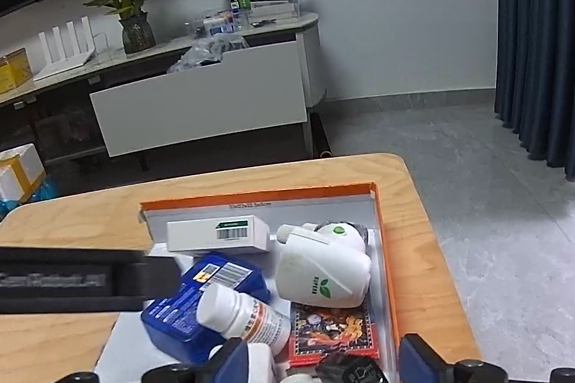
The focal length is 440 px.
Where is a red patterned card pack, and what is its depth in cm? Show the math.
Position in the image: (334, 334)
Edge pixels: (289, 338), (375, 327)
Size in the image = √((375 − 289)² + (338 − 327)²) = 87 px
Real size ≈ 5.7 cm
Distance = focal length × real size ÷ size in the image = 440 × 5.7 ÷ 87 = 28.8 cm
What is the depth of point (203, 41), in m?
1.12
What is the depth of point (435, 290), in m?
0.34
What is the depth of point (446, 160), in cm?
133.3
